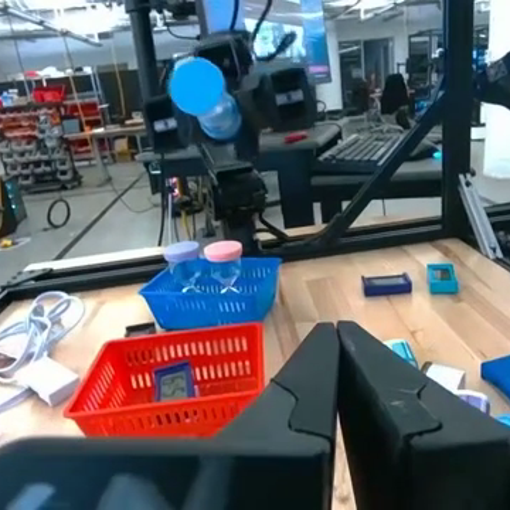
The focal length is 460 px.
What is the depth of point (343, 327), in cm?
10.1
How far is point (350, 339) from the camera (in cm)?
9.2
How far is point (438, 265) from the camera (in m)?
0.631
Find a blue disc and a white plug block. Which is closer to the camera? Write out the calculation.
Blue disc: at (197, 78), depth ≈ 39.9 cm
White plug block: at (46, 376), depth ≈ 46.7 cm
Compare the depths: 39.9 < 46.7
Closer: blue disc
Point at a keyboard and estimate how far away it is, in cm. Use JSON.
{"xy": [354, 156], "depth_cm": 106.6}
